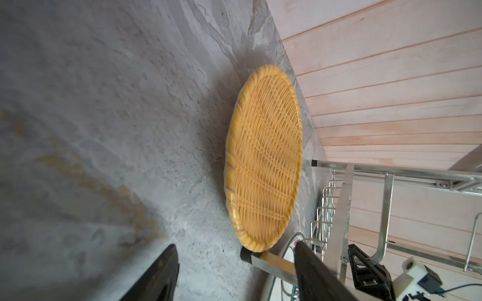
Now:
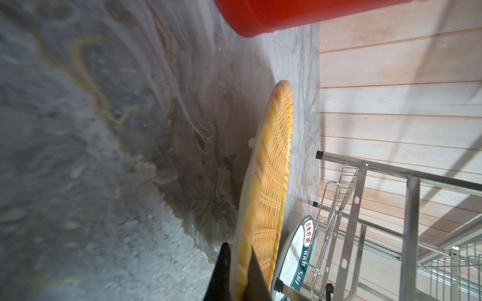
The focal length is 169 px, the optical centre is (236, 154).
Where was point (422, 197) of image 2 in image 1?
[472, 112]
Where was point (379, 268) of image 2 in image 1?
[412, 200]
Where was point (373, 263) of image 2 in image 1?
[404, 196]
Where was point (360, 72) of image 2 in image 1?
out of view
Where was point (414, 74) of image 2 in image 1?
out of view
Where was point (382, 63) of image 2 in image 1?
out of view
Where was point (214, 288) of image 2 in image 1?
on the gripper
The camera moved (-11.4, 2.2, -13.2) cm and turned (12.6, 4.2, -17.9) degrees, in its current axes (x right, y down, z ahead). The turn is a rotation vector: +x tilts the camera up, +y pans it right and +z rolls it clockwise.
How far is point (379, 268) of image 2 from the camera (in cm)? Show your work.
Same point in image 1: (412, 200)
Lens distortion: small, but non-square pixels can throw off triangulation
Depth ≈ 75.0 cm
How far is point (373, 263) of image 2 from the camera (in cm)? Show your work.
Same point in image 1: (404, 196)
Lens distortion: small, but non-square pixels can throw off triangulation
Depth ≈ 76.7 cm
